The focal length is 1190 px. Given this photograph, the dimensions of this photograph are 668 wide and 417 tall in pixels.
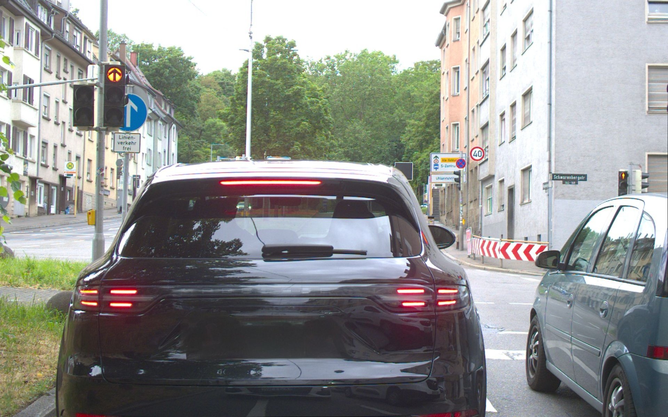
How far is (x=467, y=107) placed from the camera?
6450 cm

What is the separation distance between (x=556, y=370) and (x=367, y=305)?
444cm

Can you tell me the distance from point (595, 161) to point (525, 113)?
8354 millimetres

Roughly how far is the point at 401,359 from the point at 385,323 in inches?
8.9

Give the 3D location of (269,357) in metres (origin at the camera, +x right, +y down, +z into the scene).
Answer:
(-0.25, 0.62, 4.90)

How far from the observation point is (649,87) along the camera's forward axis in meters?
36.0

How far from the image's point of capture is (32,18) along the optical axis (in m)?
67.1

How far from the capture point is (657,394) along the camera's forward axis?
6.25 metres

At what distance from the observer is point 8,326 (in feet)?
36.0

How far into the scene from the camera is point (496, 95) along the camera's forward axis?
52.8 meters

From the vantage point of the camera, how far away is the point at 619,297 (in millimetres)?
6942

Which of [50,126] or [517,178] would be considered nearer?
[517,178]

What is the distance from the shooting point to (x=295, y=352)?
4.86 m

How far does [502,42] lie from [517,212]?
8.21 meters

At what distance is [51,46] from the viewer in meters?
72.9

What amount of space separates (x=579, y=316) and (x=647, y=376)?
5.24ft

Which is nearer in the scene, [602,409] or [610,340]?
[610,340]

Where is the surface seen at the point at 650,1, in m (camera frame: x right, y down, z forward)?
(9.68, -6.11, 36.16)

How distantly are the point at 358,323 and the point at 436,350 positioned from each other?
0.36 metres

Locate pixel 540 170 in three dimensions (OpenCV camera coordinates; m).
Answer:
(7.24, -1.18, 41.42)

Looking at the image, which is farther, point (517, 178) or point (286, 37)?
point (286, 37)

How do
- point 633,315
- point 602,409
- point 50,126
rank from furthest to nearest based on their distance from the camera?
point 50,126 → point 602,409 → point 633,315

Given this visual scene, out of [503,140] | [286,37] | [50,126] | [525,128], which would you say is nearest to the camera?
[525,128]
